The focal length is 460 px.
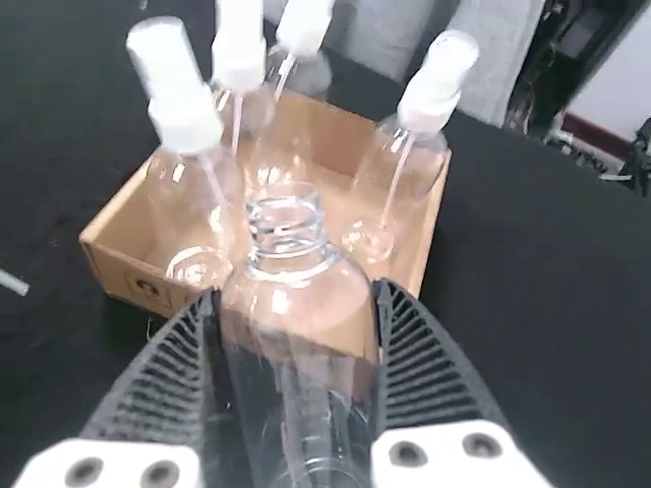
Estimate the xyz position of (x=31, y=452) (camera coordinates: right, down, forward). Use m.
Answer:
(-0.128, 0.095, 0.204)

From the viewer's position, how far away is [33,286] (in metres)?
0.25

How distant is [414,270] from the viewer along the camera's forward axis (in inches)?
9.33

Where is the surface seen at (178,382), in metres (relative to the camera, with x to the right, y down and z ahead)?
(-0.030, 0.030, 0.097)

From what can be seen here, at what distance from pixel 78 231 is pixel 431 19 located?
450 mm

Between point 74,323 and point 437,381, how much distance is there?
211 mm

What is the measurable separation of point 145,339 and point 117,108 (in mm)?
181

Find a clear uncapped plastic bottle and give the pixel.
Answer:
(290, 245)

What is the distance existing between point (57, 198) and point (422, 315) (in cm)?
25.3

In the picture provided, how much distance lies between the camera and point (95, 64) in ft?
1.17

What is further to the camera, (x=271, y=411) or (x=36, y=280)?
(x=36, y=280)

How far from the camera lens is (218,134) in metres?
0.18

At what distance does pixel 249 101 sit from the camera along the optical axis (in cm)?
21.6

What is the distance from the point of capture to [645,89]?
149.6cm

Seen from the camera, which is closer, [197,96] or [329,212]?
[197,96]

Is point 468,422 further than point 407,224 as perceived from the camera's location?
No

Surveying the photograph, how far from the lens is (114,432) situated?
0.271ft

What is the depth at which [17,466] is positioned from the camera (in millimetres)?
200
